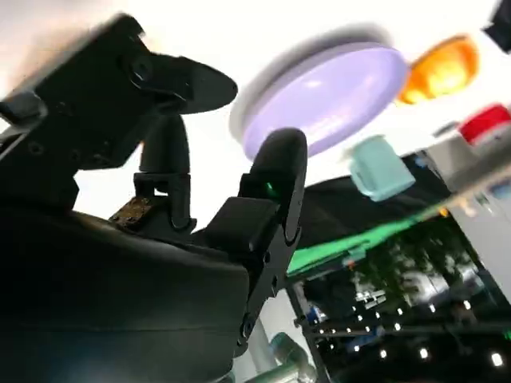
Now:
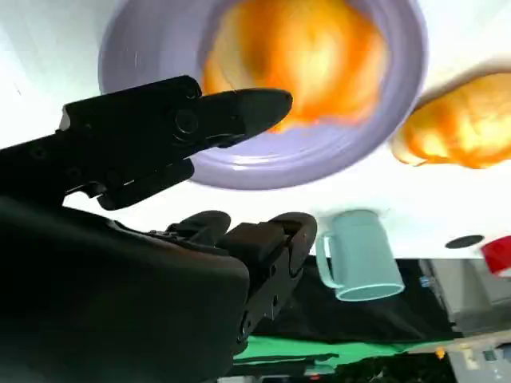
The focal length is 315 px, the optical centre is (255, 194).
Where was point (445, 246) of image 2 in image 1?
[433, 136]
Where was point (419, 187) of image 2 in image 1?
[409, 111]
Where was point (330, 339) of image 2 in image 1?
[360, 230]
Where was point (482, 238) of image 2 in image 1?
[458, 123]
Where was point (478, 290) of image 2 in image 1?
[464, 151]
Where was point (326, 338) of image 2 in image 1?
[357, 230]
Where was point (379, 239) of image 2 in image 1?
[390, 153]
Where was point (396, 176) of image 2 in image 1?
[394, 111]
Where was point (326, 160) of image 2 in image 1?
[353, 123]
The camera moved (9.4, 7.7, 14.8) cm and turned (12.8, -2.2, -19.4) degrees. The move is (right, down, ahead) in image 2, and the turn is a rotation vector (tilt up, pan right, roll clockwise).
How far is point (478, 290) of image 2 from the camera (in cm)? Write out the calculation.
Match in image 1: (464, 151)
Lens distortion: small
Without the rotation = (464, 151) rotated by (-12.8, 2.2, 19.4) degrees = (477, 298)
Parallax in y = 298 - 290 = 8 px, too small to triangulate
Depth by eye: about 159.3 cm
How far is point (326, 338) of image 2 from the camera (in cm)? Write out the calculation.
Match in image 1: (357, 230)
Lens distortion: small
Without the rotation = (357, 230) rotated by (-12.8, 2.2, 19.4) degrees = (346, 342)
Parallax in x = 346 - 326 = 20 px
Pixels from centre = 346 - 255 = 91 px
Depth = (focal length * move right - pixels from centre * move ahead) / parallax = (315 * 9.4 - 91 * 14.8) / 20 = (2961 - 1346.8) / 20 = 1614.2 / 20 = 80.7 cm
